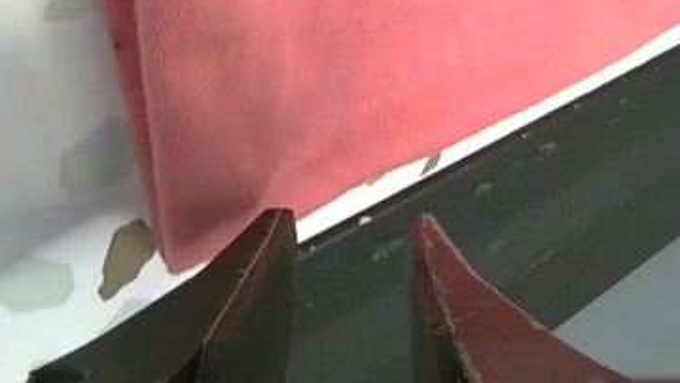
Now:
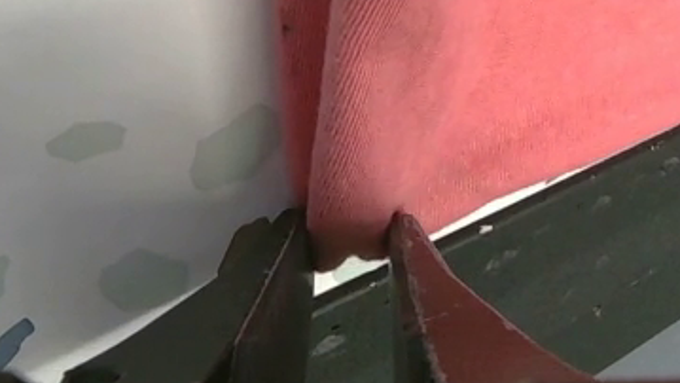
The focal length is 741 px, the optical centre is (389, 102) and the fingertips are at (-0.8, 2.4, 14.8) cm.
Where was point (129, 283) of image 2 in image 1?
[17, 286]
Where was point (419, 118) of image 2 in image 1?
[248, 115]
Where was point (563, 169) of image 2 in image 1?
[412, 156]
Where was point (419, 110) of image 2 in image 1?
[246, 108]
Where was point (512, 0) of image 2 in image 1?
[329, 9]
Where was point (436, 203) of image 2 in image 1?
[290, 195]
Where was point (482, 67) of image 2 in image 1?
[312, 69]
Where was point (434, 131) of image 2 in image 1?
[271, 128]
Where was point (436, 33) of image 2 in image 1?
[240, 37]
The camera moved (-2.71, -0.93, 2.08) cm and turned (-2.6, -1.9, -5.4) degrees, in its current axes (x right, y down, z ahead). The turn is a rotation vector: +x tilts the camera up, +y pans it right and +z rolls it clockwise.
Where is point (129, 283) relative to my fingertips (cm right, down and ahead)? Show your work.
Same point in image 1: (17, 286)
Lens distortion: small
With the camera's turn undone = (17, 286) rotated by (2.6, 1.9, 5.4) degrees = (37, 214)
Disparity in x = 37 - 129 = -92 px
Pixels from centre = 37 - 389 = -352 px
Depth = (focal length * move right - pixels from centre * move ahead) / disparity = (741 * (-2.71) - (-352) * 2.08) / (-92) = (-2008.11 - (-732.16)) / (-92) = -1275.95 / (-92) = 13.9 cm
Right of the camera = (x - centre x) * depth / focal length = (129 - 389) * 13.9 / 741 = -4.9 cm
Down from the camera = (y - centre y) * depth / focal length = (283 - 102) * 13.9 / 741 = 3.4 cm
From the fingertips = (right, down, depth) - fingertips = (-4.9, 3.4, 13.9) - (-0.8, 2.4, 14.8) = (-4.1, 1.0, -0.9) cm
If I closed now, would that point be between the fingertips? maybe
